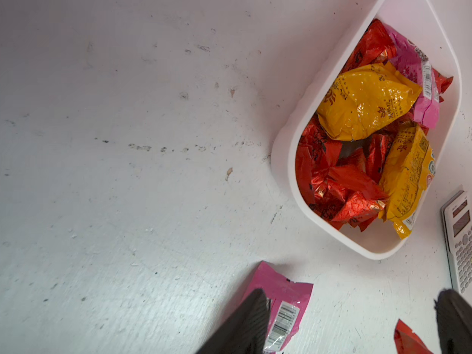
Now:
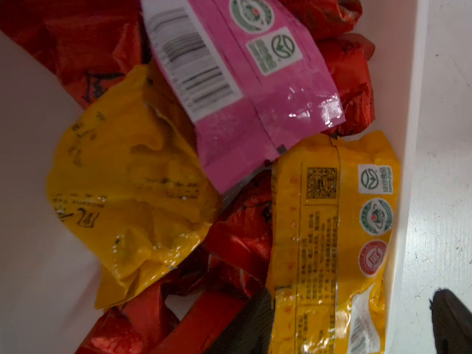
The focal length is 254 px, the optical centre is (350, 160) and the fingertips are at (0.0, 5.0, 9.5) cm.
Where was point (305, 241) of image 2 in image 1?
[414, 159]
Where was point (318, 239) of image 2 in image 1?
[417, 161]
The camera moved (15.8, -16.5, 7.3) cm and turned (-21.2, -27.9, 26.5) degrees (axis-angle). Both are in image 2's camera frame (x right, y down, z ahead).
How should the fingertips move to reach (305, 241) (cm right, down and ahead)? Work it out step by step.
Match in image 1: (414, 159)
Lens distortion: small
Corrected for the turn = (414, 159) rotated by (21.2, 27.9, -26.5) degrees = (554, -35)
Shift in y = -35 - 241 = -276 px
Pixels from centre = -35 - 160 = -195 px
Depth = (focal length * move down - pixels from centre * move ahead) / shift = (254 * (-16.5) - (-195) * 7.3) / (-276) = (-4191 - (-1423.5)) / (-276) = -2767.5 / (-276) = 10.0 cm
Right of the camera: about -1.8 cm
Down from the camera: about 3.0 cm
From the fingertips = (right, down, depth) - fingertips = (-1.8, 3.0, 10.0) - (0.0, 5.0, 9.5) = (-1.8, -2.0, 0.5) cm
Between the fingers? maybe
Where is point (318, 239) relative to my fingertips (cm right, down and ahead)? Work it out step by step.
Match in image 1: (417, 161)
Lens distortion: small
Corrected for the turn = (417, 161) rotated by (21.2, 27.9, -26.5) degrees = (561, -35)
Shift in y = -35 - 239 = -274 px
Pixels from centre = -35 - 160 = -195 px
Depth = (focal length * move down - pixels from centre * move ahead) / shift = (254 * (-16.5) - (-195) * 7.3) / (-274) = (-4191 - (-1423.5)) / (-274) = -2767.5 / (-274) = 10.1 cm
Right of the camera: about -1.3 cm
Down from the camera: about 2.9 cm
From the fingertips = (right, down, depth) - fingertips = (-1.3, 2.9, 10.1) - (0.0, 5.0, 9.5) = (-1.3, -2.1, 0.6) cm
Between the fingers? maybe
